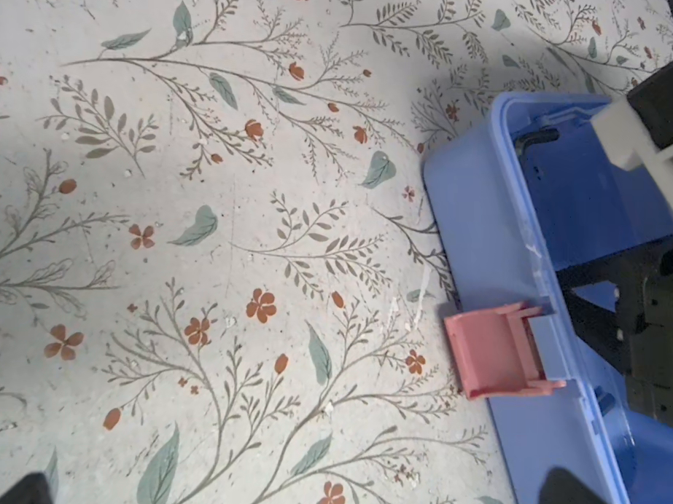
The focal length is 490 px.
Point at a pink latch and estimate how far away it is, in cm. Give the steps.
Location: (491, 336)
Edge pixels: (456, 367), (535, 345)
Span in pixels = sqrt((535 - 456)**2 + (367 - 345)**2) = 82 px
Real span ~ 4.7 cm
Depth = focal length * real span / span in pixels = 490 * 4.7 / 82 = 28.1 cm
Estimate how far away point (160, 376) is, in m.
0.221
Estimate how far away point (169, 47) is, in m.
0.267
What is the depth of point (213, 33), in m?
0.285
